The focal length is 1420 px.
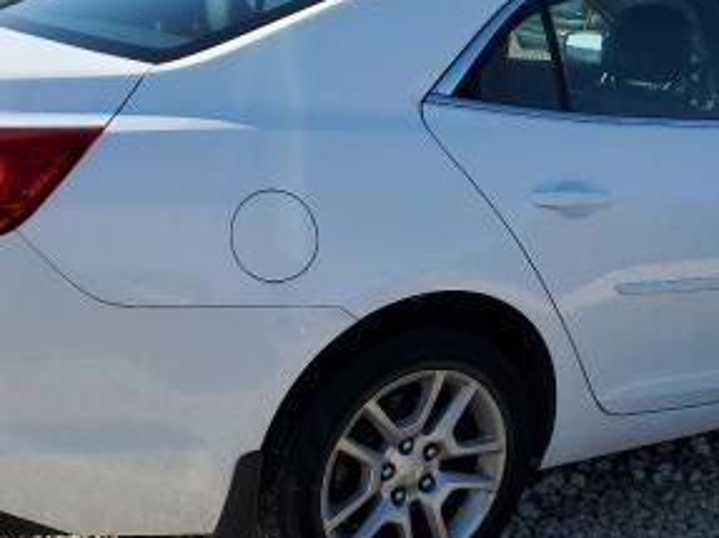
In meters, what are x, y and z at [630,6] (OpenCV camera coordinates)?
(0.72, -0.70, 3.76)

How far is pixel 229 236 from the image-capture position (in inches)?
114

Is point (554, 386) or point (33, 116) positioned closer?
point (33, 116)

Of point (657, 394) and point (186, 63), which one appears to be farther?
point (657, 394)

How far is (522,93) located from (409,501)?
3.35ft

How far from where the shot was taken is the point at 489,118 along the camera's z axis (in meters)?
3.32

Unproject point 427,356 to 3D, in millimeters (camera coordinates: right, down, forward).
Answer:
(154, 199, 3201)

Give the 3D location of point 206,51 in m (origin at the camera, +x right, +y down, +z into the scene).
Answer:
(-0.33, -0.47, 3.10)

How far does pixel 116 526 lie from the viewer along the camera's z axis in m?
3.01

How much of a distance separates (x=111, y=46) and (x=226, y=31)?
0.87ft

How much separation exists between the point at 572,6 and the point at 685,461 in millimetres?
1540

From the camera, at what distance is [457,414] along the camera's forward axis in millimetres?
3353

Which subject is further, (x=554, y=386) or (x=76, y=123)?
(x=554, y=386)

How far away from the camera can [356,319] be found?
3.05 metres

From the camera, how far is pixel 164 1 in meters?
3.60

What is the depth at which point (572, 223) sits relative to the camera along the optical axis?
133 inches

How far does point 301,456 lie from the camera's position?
310 centimetres

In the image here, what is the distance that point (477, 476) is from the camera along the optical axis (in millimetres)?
3457

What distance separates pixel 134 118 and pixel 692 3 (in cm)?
177

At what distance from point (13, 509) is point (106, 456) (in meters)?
0.21

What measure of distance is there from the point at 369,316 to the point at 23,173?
79 cm
